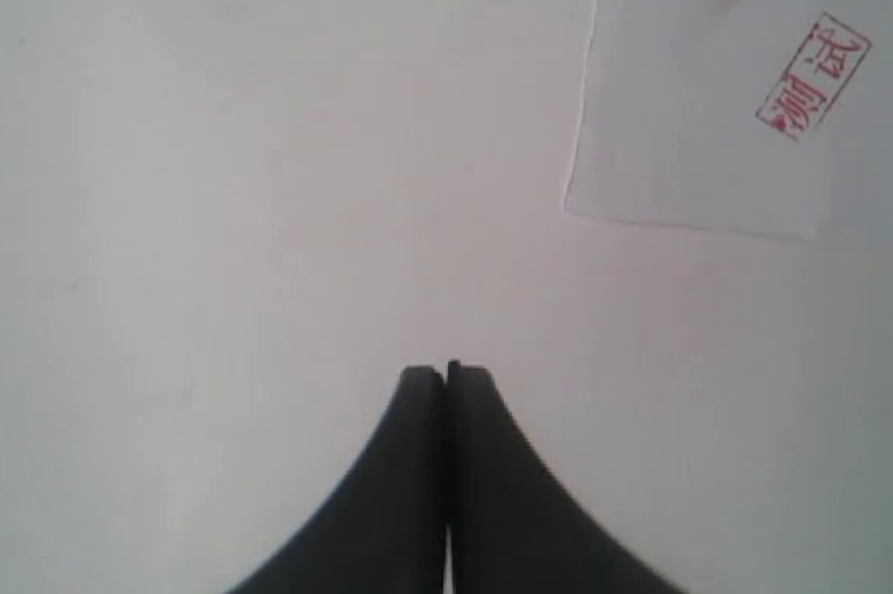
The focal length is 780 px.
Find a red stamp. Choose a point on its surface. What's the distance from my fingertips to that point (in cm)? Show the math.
Where the fingertips would meet: at (443, 423), depth ≈ 12.0 cm
Red stamp: at (833, 51), depth ≈ 25.7 cm
Ahead = object depth - fingertip depth = 25.7 - 12.0 = 13.7 cm
Right of the fingertips ≈ 12.9 cm
Down from the fingertips ≈ -8.5 cm
Total distance = sqrt(ahead^2 + right^2 + down^2) = sqrt(13.7^2 + 12.9^2 + (-8.5)^2) = 20.6 cm
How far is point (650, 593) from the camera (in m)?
0.064
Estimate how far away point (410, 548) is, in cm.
7.1
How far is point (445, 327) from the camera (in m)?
0.256
